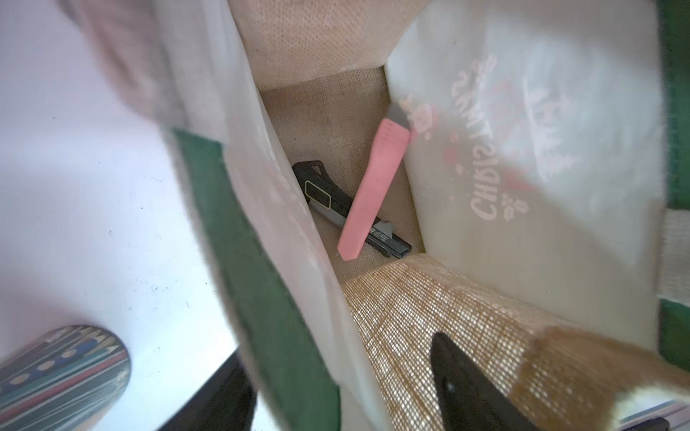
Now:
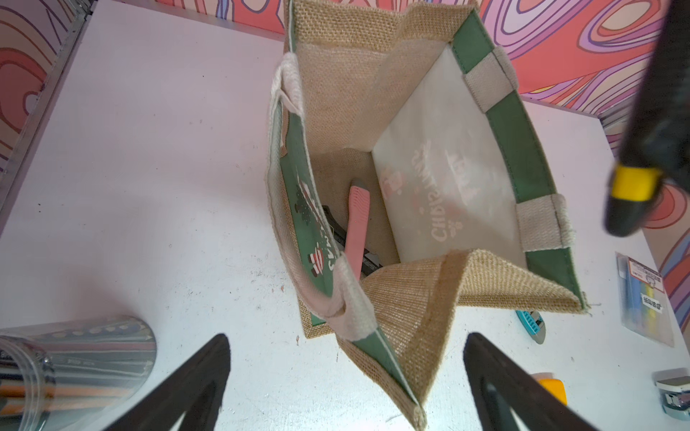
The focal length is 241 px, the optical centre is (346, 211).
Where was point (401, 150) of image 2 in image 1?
[435, 68]
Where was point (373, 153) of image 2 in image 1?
[386, 68]
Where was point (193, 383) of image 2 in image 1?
on the gripper
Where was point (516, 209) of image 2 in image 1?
[665, 218]
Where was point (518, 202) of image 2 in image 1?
[672, 205]
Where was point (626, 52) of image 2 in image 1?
out of view
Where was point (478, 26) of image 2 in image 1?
out of view
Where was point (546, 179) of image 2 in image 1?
out of view
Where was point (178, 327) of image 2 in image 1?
[149, 328]
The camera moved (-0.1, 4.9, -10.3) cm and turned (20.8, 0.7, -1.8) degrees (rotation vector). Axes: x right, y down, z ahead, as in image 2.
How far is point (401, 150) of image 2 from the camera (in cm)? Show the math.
In image 1: (435, 68)
Lens distortion: small, but non-square pixels can throw off triangulation
Estimated depth ≈ 34.1 cm
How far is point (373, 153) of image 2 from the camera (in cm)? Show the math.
In image 1: (386, 68)
Lens distortion: small, but non-square pixels can throw off triangulation
Estimated depth ≈ 39.5 cm
